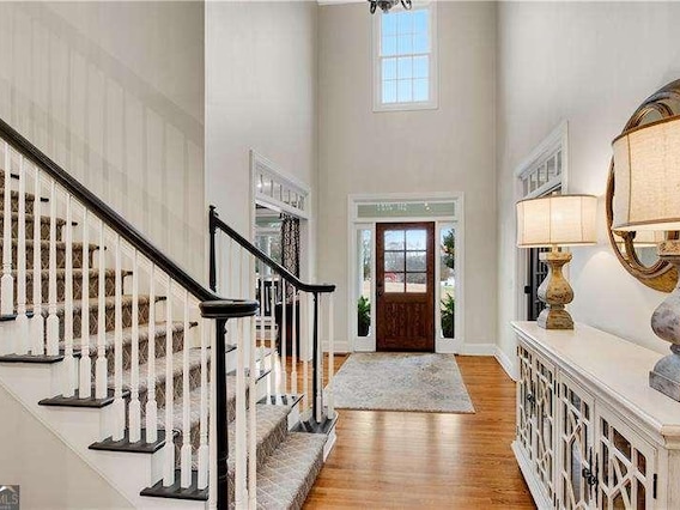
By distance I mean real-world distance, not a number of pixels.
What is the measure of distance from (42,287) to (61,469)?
3.78 feet

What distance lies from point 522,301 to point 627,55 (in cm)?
319

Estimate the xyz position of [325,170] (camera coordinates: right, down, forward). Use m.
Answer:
(-0.23, -1.30, 7.11)

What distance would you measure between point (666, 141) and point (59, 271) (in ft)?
10.5

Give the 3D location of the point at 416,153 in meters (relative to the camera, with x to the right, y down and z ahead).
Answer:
(1.13, -1.51, 6.93)

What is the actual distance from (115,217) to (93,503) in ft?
4.06

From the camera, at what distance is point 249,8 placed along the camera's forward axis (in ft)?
14.1

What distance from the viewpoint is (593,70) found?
2.93 m

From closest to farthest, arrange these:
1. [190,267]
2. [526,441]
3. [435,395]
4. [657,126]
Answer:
[657,126] < [526,441] < [190,267] < [435,395]

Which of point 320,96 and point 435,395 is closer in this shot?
point 435,395

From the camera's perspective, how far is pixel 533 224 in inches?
108

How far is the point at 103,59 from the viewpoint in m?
3.54

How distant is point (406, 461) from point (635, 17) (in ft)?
9.54

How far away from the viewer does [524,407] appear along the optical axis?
288 cm

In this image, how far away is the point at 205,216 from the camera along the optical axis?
10.9ft

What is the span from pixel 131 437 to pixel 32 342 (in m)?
0.62

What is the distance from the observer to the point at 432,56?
6922 millimetres

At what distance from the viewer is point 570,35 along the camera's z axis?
3367 mm

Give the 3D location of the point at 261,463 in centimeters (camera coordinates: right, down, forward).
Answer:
(-45, 118, 261)

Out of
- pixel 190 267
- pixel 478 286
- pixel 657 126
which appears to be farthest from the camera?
pixel 478 286

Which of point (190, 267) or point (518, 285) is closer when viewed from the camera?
point (190, 267)

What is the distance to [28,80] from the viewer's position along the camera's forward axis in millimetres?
3541
